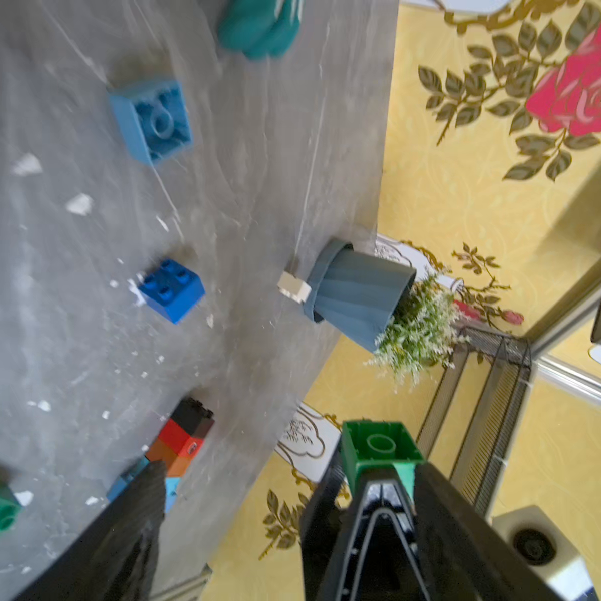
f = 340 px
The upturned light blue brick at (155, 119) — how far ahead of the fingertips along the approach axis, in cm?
Around 13.6 cm to go.
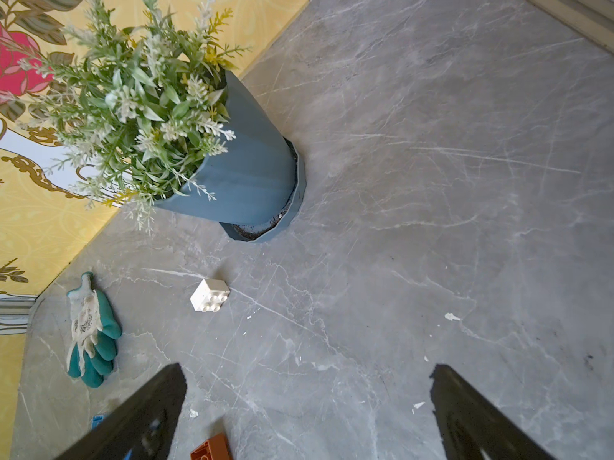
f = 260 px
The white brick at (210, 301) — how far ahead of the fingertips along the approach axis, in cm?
Around 18.7 cm to go.
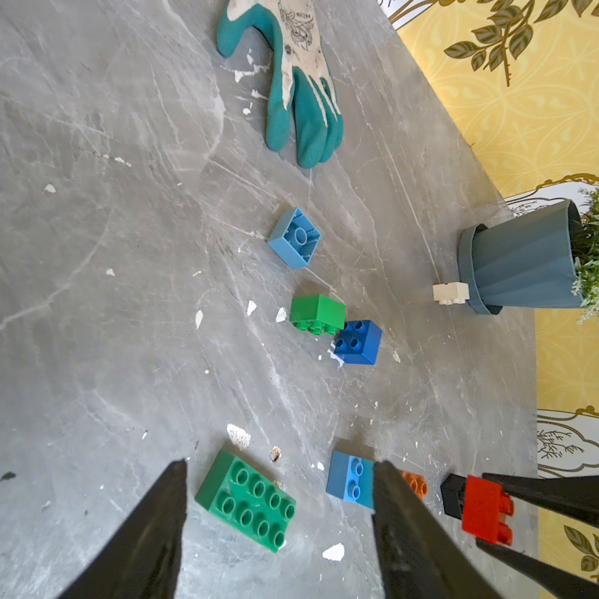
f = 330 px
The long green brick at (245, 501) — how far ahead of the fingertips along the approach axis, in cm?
Around 6.8 cm to go.
